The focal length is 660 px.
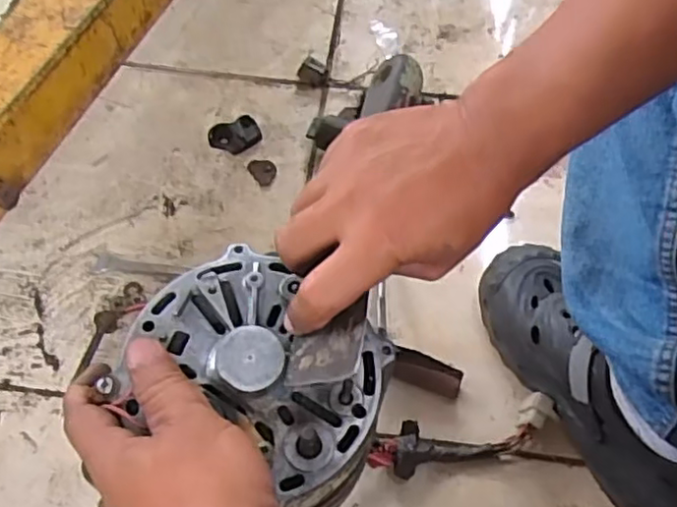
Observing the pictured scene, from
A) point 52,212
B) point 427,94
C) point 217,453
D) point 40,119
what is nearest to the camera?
point 217,453

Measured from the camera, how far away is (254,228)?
66.4cm

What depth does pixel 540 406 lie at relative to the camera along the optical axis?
1.797 feet

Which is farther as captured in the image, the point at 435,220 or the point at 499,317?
the point at 499,317

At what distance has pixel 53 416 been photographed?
22.04 inches

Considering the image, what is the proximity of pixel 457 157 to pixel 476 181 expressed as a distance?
0.01 m

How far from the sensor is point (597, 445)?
0.51 meters

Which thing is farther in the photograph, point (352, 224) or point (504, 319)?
point (504, 319)

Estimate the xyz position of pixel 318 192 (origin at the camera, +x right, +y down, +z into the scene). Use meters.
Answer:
(-0.010, -0.030, 0.322)

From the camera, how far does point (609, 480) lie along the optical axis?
0.50 m

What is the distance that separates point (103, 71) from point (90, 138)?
0.12 m

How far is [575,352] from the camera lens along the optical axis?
0.51 m

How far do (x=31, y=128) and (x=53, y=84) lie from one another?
1.59 inches

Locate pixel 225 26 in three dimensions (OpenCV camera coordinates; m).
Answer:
(-0.140, -0.283, 0.818)

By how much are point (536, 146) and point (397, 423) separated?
338 millimetres

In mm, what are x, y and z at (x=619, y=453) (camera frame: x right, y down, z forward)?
(210, 150, 491)

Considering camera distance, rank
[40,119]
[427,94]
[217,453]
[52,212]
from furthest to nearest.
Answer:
[427,94], [52,212], [40,119], [217,453]

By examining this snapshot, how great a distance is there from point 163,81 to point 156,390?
0.55 meters

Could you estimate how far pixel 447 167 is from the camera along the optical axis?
0.30 m

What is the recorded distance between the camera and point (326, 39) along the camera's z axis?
81.1 cm

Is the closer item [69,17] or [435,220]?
[435,220]

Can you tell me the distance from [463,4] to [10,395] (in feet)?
2.25

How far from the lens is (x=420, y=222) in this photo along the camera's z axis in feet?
0.97
